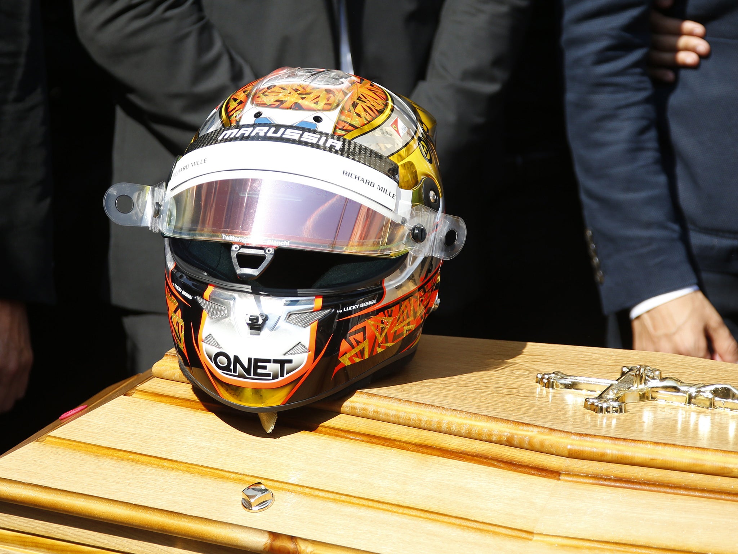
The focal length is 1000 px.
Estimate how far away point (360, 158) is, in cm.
86.7
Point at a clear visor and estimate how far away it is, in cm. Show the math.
Location: (285, 216)
Edges: (105, 201), (465, 236)
Apparent span = √((465 - 105)² + (236 - 201)²) = 362 px
Actual span ≈ 31.1 cm
Distance = focal length × actual span / apparent span = 1000 × 31.1 / 362 = 85.9 cm
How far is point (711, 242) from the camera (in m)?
1.12
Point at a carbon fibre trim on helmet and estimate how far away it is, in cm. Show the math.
Location: (302, 141)
Edges: (193, 141), (395, 163)
Apparent span = √((395 - 193)² + (163 - 141)²) = 203 px
Actual span ≈ 17.8 cm
Distance = focal length × actual span / apparent span = 1000 × 17.8 / 203 = 87.7 cm
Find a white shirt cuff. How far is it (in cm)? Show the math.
Location: (660, 300)
Edges: (630, 312), (697, 286)
Apparent span = √((697 - 630)² + (312 - 286)²) = 72 px
Actual span ≈ 7.9 cm
Distance = focal length × actual span / apparent span = 1000 × 7.9 / 72 = 109.7 cm
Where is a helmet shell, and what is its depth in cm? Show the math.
Location: (316, 319)
Edges: (257, 410), (366, 80)
Apparent span = √((366 - 257)² + (410 - 80)²) = 348 px
Actual span ≈ 30.8 cm
Distance = focal length × actual span / apparent span = 1000 × 30.8 / 348 = 88.5 cm
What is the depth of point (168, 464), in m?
0.81
